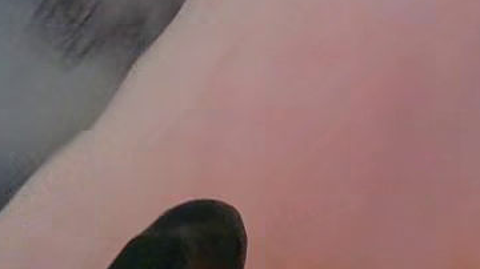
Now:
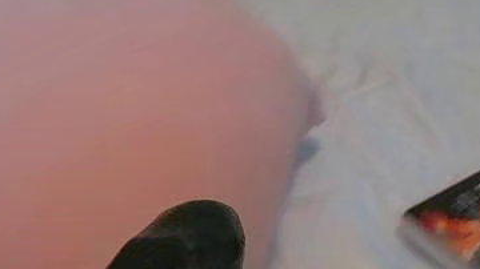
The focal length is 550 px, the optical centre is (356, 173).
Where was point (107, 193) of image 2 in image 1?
[472, 5]
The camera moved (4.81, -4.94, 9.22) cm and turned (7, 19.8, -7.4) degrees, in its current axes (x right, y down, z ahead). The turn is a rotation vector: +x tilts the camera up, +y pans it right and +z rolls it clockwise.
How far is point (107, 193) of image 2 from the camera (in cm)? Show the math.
Same point in image 1: (472, 5)
Lens distortion: small
Corrected for the turn = (472, 5) rotated by (-7, -19.8, 7.4) degrees = (295, 82)
Shift in x = 295 − 107 = 188 px
Pixels from centre = 295 − 356 = -61 px
Depth = (focal length × move right − pixels from centre × move ahead) ÷ shift = (550 × 4.81 − (-61) × 9.22) ÷ 188 = (2645.5 − (-562.42)) ÷ 188 = 3207.92 ÷ 188 = 17.1 cm
